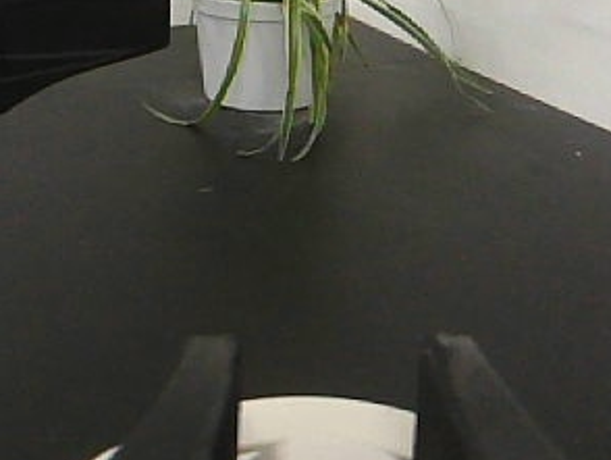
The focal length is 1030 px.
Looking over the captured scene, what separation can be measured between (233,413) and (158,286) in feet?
2.235

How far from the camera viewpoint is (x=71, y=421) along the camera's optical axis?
2.039ft

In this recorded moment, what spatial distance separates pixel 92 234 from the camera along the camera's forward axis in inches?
33.77

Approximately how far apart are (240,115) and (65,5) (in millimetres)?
805

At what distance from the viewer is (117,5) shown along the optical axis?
1.189 ft

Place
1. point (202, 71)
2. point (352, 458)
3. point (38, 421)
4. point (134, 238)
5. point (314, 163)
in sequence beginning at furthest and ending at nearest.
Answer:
point (202, 71) → point (314, 163) → point (134, 238) → point (38, 421) → point (352, 458)

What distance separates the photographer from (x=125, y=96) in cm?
121.3

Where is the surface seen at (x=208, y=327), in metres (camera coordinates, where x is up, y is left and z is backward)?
(-0.068, 0.067, -0.722)

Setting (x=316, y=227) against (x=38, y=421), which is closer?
(x=38, y=421)

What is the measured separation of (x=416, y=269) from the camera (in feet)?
2.716

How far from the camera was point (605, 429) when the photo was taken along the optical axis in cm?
63.5

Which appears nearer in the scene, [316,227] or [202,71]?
[316,227]

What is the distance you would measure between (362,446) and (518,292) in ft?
2.321

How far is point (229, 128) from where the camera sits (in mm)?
1117

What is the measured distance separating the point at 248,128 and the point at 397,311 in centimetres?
42.0

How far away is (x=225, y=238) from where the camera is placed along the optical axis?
85.8 centimetres

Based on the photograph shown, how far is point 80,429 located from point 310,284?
0.237 meters

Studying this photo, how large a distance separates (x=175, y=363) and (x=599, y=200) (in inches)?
19.67

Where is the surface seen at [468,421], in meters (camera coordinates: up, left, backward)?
(-0.018, -0.015, -0.097)

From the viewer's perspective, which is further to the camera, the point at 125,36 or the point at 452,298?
the point at 452,298

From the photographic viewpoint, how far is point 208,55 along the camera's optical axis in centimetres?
117.3

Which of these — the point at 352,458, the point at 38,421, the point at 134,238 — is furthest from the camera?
the point at 134,238

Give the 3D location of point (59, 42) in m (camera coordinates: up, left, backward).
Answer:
(0.066, 0.087, -0.360)
